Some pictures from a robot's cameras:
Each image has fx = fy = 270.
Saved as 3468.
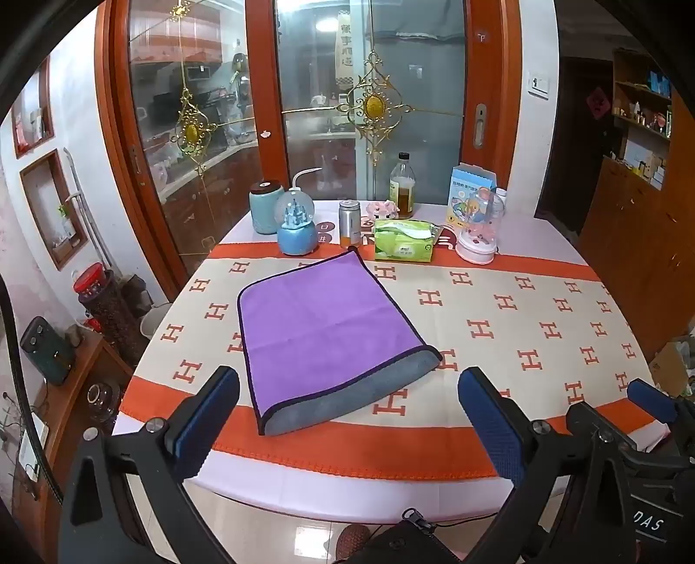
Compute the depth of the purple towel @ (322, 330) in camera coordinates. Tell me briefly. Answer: Approximately 464 mm.
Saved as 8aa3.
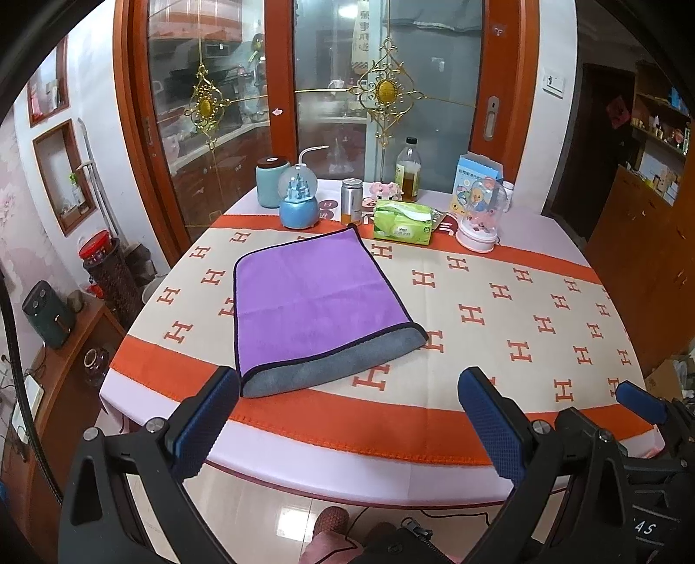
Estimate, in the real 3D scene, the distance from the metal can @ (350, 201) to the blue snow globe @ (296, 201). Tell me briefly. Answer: The distance is about 129 mm.
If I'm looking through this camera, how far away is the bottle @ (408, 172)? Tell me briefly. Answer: Somewhere near 699 mm.
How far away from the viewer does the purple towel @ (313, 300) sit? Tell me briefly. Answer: Roughly 473 mm.
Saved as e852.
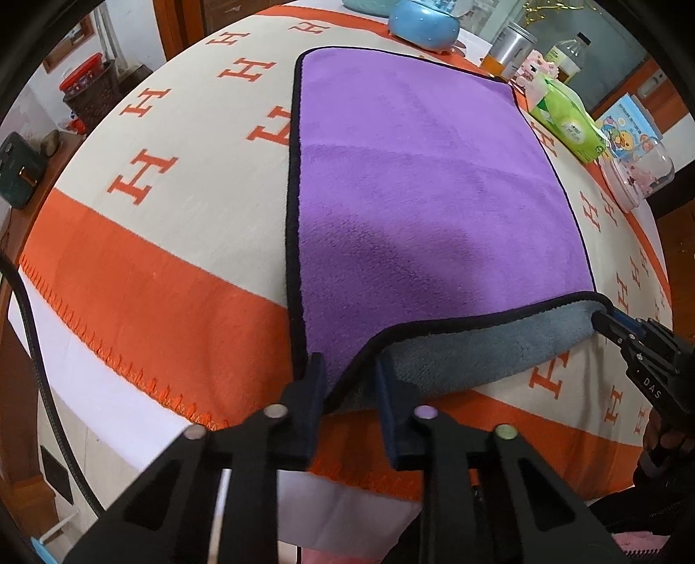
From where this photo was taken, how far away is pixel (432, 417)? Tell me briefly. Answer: About 73 mm from the camera.
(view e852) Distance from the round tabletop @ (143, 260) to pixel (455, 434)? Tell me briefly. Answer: That's roughly 179 mm.
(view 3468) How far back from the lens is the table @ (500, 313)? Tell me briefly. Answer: 482 mm.
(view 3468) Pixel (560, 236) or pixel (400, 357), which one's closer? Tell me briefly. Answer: Pixel (400, 357) is nearer.
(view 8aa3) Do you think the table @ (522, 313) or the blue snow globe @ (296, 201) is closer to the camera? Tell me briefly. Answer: The table is the nearer one.
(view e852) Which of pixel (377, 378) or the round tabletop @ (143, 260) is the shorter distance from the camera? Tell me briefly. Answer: Pixel (377, 378) is nearer the lens.
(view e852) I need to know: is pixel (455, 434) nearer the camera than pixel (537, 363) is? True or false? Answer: True
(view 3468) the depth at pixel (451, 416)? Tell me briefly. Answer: Looks like 337 mm.
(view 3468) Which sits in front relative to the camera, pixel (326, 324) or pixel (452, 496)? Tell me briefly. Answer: Pixel (452, 496) is nearer.
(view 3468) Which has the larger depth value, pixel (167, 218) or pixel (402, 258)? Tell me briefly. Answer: Pixel (167, 218).
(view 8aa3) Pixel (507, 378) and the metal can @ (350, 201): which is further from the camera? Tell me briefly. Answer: I'd go with the metal can @ (350, 201).
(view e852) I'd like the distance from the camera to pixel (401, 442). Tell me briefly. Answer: About 68 mm from the camera.
